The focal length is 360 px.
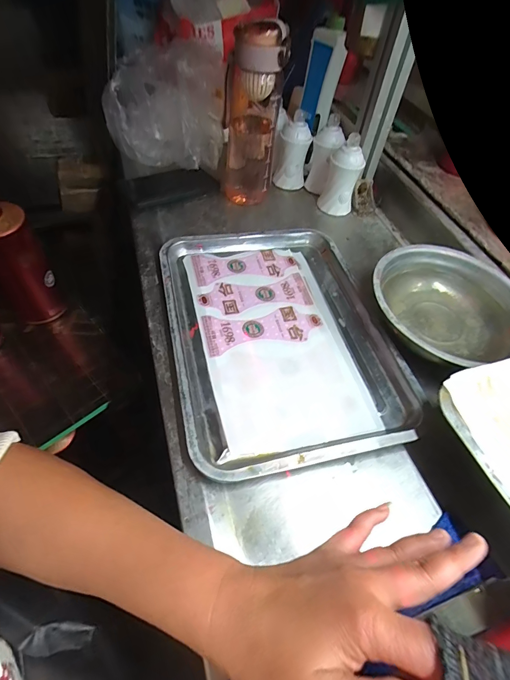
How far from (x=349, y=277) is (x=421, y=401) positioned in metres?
0.200

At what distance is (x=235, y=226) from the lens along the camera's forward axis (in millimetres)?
592

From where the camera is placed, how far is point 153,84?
641 millimetres

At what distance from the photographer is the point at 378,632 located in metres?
0.182

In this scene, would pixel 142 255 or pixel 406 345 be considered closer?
pixel 406 345

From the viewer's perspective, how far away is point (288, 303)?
1.574 ft

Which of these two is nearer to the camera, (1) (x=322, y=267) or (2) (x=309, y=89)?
(1) (x=322, y=267)

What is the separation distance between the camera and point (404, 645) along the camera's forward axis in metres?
0.179

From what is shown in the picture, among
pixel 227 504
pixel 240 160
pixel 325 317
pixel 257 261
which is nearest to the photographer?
pixel 227 504

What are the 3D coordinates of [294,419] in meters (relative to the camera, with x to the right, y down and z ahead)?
(0.042, 0.084, 0.378)

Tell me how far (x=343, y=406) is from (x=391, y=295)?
0.192 metres

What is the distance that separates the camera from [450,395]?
1.124 ft

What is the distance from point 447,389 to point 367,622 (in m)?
0.226

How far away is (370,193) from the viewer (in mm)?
644

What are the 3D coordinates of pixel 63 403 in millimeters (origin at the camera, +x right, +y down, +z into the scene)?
(-272, 91, 511)

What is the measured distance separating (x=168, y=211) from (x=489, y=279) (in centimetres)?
47.3

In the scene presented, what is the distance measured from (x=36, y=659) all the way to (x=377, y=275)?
1.606 feet

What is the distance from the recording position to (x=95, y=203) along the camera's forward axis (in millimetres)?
776

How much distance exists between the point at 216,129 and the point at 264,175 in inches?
8.30

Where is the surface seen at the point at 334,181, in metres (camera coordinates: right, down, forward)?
(0.130, -0.258, 0.586)

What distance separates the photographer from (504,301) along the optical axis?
0.468 metres

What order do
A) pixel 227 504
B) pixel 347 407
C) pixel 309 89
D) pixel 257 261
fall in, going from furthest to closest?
1. pixel 309 89
2. pixel 257 261
3. pixel 347 407
4. pixel 227 504

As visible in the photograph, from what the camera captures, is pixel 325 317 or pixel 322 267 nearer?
pixel 325 317
